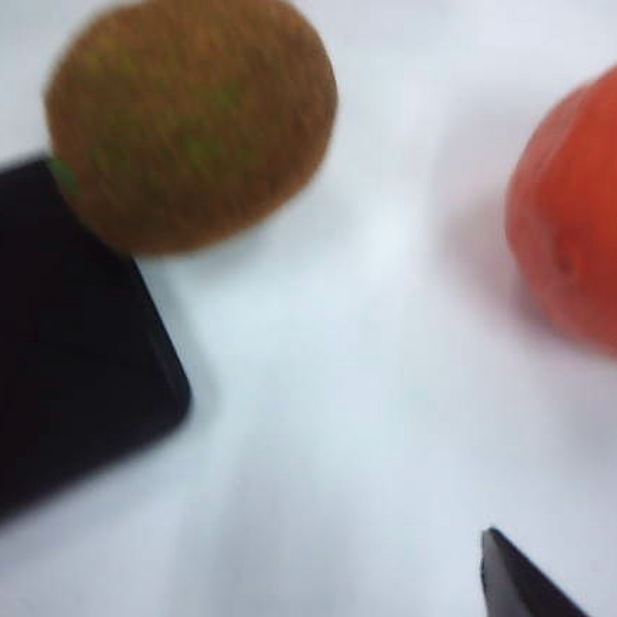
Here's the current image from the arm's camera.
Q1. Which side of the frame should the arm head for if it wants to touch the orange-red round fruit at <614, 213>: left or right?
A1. right

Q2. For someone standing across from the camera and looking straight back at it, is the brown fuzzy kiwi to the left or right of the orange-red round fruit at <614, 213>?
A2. right

